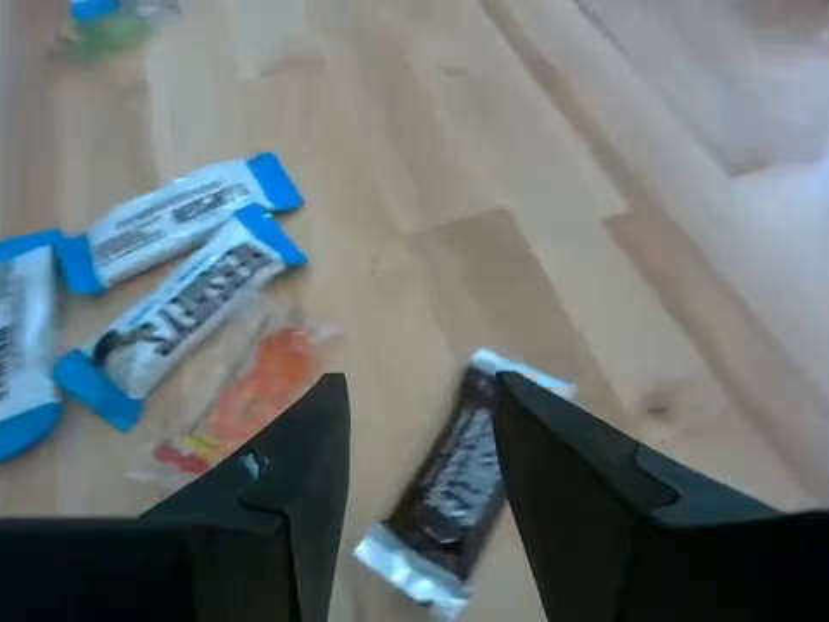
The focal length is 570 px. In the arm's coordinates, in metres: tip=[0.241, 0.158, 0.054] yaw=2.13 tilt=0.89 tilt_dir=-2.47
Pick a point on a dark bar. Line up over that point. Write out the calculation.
Dark bar: at (456, 476)
Where the gripper would land: (448, 478)
Gap right in the picture ~ 0.003 m
Gap up in the picture ~ 0.001 m
Picture right, in the arm's axes = (cos(yaw), sin(yaw)) = (cos(2.13), sin(2.13)) = (-0.531, 0.848)
Picture up, in the arm's axes = (-sin(yaw), cos(yaw)) = (-0.848, -0.531)
Move = gap right * picture right + gap up * picture up = 0.003 * (-0.531, 0.848) + 0.001 * (-0.848, -0.531) = (-0.002, 0.002) m
Target = tip + move = (0.241, 0.158) + (-0.002, 0.002) = (0.239, 0.160) m
Distance to move = sqrt((-0.002)**2 + 0.002**2) = 0.003 m
Lined up before moving (within 0.02 m)? 0.003 < 0.02, so yes
